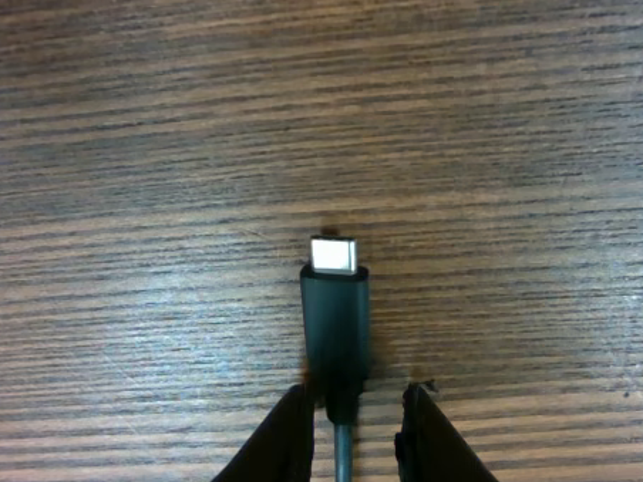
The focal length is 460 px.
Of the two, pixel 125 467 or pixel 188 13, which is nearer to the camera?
pixel 188 13

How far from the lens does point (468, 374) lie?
94 mm

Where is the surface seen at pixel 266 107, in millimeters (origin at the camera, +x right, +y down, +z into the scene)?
(-9, -22, 76)

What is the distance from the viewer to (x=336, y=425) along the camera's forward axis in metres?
0.10

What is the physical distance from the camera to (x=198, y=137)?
0.260ft

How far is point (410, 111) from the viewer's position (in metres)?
0.07

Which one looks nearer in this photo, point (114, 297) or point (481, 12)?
point (481, 12)

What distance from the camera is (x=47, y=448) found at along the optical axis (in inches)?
4.48

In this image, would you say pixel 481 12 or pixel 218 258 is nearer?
pixel 481 12

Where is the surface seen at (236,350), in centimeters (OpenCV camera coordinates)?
(-1.7, 2.2, 9.6)

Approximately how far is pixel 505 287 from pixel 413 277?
1.8cm

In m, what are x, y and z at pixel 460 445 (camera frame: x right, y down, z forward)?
(0.020, 0.030, 0.066)

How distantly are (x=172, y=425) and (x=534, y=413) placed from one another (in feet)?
0.26

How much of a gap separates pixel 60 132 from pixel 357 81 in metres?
0.05

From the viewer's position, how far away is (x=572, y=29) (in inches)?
2.62

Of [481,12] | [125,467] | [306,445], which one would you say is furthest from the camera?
[125,467]

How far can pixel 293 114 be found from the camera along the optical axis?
0.249ft

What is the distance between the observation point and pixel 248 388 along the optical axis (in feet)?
0.33

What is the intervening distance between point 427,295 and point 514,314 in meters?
0.02

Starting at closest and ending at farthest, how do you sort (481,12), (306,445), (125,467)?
(481,12)
(306,445)
(125,467)

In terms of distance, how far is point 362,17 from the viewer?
0.07 metres

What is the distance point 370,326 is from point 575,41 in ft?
0.20
